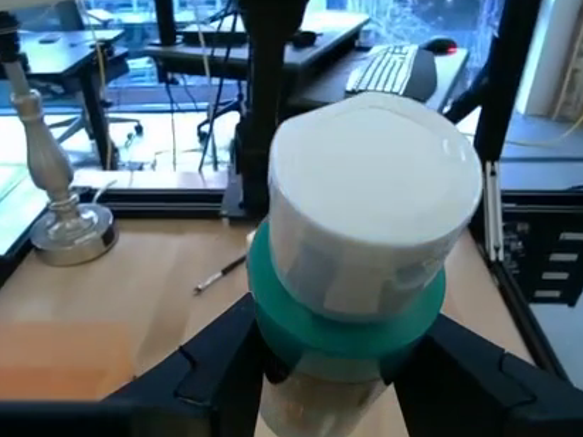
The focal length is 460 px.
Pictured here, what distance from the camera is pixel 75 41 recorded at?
215.6 centimetres

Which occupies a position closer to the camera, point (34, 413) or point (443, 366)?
point (34, 413)

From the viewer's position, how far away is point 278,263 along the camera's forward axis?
70mm

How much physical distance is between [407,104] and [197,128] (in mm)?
3173

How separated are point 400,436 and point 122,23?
3.090 meters

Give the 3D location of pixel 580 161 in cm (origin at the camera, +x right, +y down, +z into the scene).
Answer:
(176.4, -34.9, 282.8)

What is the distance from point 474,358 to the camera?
0.072 m

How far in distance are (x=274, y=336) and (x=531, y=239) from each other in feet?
2.725

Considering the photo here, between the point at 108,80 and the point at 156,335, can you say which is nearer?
the point at 156,335

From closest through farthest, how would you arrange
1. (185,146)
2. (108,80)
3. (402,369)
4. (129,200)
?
(402,369), (129,200), (108,80), (185,146)

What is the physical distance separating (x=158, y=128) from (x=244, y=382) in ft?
10.808

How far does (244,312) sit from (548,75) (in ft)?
12.505

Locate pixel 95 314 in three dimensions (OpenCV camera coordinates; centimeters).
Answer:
(-26.4, 12.9, 60.7)

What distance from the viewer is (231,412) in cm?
6.7

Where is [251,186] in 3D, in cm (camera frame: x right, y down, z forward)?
(-6.6, -5.2, 76.0)

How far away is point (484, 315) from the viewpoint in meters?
0.604

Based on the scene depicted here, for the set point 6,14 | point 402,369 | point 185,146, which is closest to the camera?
point 402,369

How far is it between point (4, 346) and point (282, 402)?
0.542 m

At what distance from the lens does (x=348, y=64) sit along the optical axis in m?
1.295

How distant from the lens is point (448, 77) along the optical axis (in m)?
1.194

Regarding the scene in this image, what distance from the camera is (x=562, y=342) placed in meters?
1.624

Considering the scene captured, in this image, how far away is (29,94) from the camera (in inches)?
23.77

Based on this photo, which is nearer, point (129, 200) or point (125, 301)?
point (125, 301)
